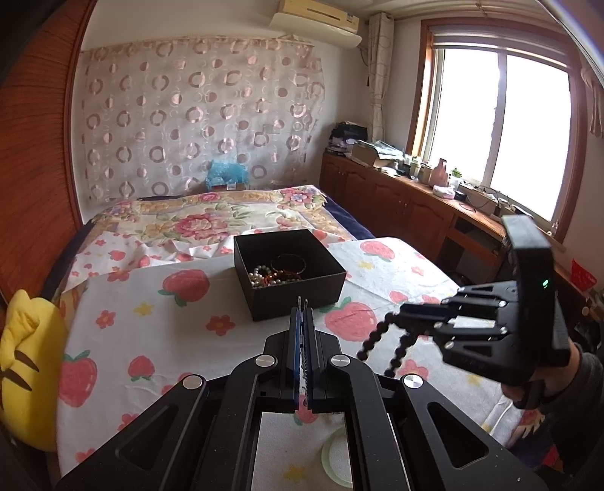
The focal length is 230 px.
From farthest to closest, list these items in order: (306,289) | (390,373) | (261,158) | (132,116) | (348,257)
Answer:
(261,158), (132,116), (348,257), (306,289), (390,373)

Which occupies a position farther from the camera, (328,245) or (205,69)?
(205,69)

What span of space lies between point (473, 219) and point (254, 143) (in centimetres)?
184.0

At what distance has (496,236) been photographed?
2.968 ft

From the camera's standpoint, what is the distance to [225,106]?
161.3 cm

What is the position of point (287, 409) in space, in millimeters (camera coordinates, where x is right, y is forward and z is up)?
(-5, 65, -51)

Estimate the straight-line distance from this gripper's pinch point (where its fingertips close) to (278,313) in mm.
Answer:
169

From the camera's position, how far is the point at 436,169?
55.77 inches

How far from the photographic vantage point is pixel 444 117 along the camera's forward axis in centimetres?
148.2

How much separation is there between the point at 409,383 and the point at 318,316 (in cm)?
24.8

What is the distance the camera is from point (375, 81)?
163.9 cm

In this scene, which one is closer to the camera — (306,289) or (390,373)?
(390,373)

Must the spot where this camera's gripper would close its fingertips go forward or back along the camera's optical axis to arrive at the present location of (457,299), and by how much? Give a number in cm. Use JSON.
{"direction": "forward", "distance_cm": 6.2}

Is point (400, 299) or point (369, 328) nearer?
point (369, 328)

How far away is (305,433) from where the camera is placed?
0.172 meters

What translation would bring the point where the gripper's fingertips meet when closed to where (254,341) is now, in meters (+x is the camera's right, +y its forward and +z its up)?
(-0.056, 0.129, -0.065)

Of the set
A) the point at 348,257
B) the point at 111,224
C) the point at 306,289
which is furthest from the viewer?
the point at 111,224

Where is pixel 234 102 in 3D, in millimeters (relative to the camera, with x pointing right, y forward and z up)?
(-577, 1619, 1330)

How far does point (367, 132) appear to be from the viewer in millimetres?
1998

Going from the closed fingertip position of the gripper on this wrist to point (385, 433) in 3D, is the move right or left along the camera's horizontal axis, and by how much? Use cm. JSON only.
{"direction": "right", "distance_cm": 2.2}

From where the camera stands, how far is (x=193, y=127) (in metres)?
1.590

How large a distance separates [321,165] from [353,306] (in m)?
2.230

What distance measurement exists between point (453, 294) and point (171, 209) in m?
1.342

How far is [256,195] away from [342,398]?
1423 millimetres

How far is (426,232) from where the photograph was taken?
1358mm

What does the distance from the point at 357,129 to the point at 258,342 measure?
2.261 metres

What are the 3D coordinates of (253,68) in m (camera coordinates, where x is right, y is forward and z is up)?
(-0.413, 1.486, 1.628)
